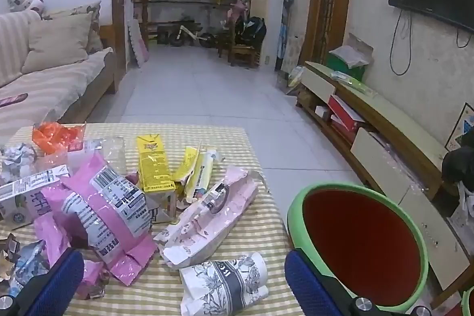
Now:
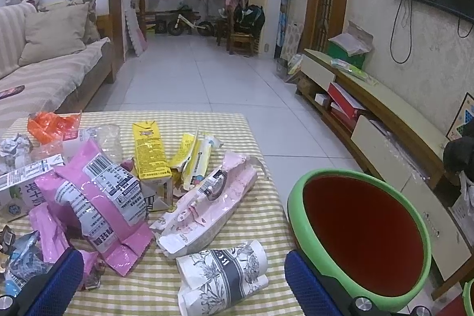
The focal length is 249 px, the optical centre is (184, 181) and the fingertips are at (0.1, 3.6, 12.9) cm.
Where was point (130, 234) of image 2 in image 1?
[135, 246]
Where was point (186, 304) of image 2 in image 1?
[189, 314]
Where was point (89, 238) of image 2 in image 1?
[95, 248]
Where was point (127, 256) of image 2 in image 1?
[131, 266]
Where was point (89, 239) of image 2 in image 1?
[95, 249]
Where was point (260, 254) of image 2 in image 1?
[261, 266]
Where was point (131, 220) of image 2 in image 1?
[136, 231]
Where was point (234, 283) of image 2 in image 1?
[235, 294]
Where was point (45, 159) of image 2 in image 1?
[50, 169]
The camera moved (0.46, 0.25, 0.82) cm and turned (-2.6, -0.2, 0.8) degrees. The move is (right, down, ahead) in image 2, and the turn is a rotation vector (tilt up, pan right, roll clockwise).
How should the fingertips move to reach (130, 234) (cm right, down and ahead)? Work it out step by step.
In image 1: (135, 246)
Lens distortion: small
Without the rotation = (135, 246) rotated by (2.6, 0.2, -0.8) degrees = (137, 235)
Disparity in x = 137 - 130 = 7 px, too small to triangulate
Estimated depth ~ 24.3 cm
Right of the camera ~ -5.4 cm
Down from the camera ~ 5.4 cm
From the fingertips = (right, down, depth) - fingertips = (-5.4, 5.4, 24.3) - (0.1, 3.6, 12.9) = (-5.5, 1.8, 11.4) cm
Would the fingertips close on that exact spot? no
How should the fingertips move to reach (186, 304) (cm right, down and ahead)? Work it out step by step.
In image 1: (189, 314)
Lens distortion: too large to triangulate
Estimated depth ~ 17.5 cm
Right of the camera ~ 0.2 cm
Down from the camera ~ 9.5 cm
From the fingertips = (right, down, depth) - fingertips = (0.2, 9.5, 17.5) - (0.1, 3.6, 12.9) = (0.1, 5.9, 4.6) cm
Would the fingertips close on that exact spot? no
